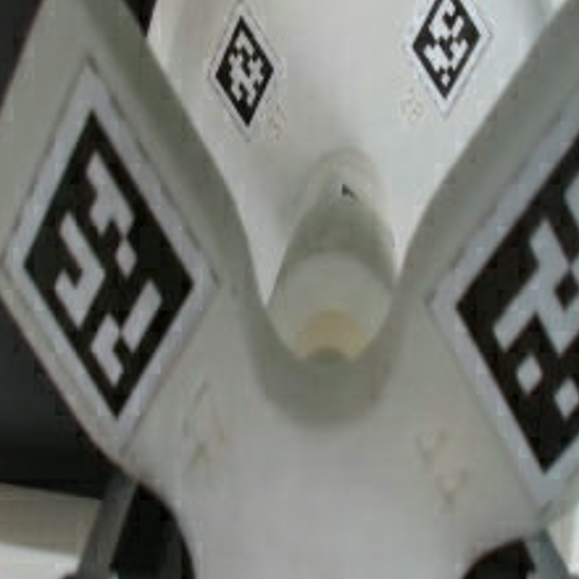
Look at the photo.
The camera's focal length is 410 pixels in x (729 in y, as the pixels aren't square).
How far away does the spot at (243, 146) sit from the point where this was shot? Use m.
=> 0.200 m
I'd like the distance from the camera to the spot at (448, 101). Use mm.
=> 183 mm
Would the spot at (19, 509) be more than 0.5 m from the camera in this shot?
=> no
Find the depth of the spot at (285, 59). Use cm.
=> 19.0 cm
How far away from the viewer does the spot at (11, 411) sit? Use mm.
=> 254 mm
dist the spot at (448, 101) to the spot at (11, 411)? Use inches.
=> 10.4 in
